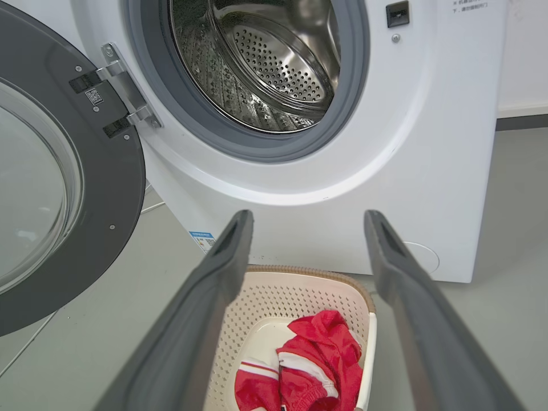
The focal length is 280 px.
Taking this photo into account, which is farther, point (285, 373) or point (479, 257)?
point (479, 257)

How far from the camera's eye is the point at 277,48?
2.380 ft

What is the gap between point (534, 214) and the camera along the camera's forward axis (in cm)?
57.0

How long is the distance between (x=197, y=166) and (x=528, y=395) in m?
0.665

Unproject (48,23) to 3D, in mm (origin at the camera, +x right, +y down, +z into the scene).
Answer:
(-334, -270, 429)

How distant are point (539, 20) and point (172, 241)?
1223 mm

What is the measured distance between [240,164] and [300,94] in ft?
1.240

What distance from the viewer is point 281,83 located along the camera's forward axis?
30.76 inches

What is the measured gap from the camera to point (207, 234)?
689 millimetres

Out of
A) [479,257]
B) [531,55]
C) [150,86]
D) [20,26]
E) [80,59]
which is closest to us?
[20,26]

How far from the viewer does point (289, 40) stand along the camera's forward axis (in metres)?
0.700

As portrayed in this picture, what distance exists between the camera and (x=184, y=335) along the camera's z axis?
6.7 centimetres

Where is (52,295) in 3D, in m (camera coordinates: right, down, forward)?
(-0.353, 0.144, 0.473)

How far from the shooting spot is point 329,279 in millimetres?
478

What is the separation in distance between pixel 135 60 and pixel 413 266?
0.514m

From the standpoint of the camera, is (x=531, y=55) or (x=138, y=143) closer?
(x=138, y=143)

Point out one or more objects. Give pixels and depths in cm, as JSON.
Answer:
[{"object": "steel drum", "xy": [260, 63], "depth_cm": 77.0}]

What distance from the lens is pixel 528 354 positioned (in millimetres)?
399
